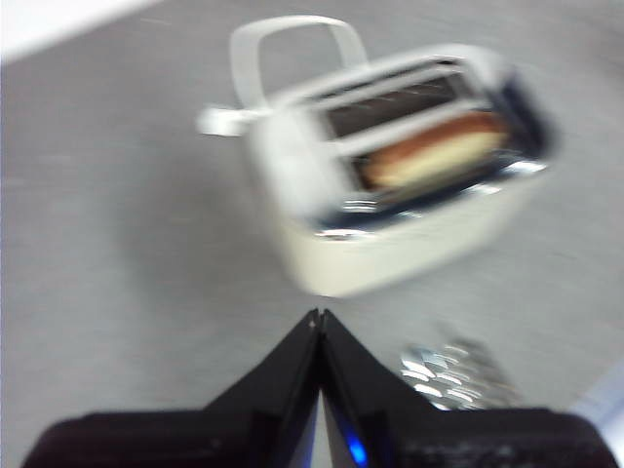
nearest to cam (the spot at pixel x=388, y=341|the toaster at x=390, y=186) = toaster at x=390, y=186
depth to the spot at pixel x=575, y=409 (mm) = 461
the spot at pixel x=530, y=286/the spot at pixel x=567, y=122 farther from lens = spot at pixel x=567, y=122
